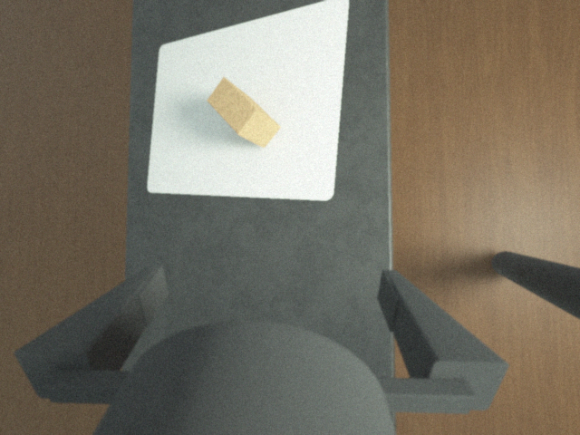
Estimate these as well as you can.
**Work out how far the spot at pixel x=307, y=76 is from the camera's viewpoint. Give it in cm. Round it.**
43

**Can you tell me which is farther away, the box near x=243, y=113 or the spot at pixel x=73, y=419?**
spot at pixel x=73, y=419

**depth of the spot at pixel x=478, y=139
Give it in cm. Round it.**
107

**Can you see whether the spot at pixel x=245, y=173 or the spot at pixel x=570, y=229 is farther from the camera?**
spot at pixel x=570, y=229

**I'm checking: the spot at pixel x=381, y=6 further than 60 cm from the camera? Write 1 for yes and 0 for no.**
0

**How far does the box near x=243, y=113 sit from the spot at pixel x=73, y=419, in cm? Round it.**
276

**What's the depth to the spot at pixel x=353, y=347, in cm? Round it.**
38

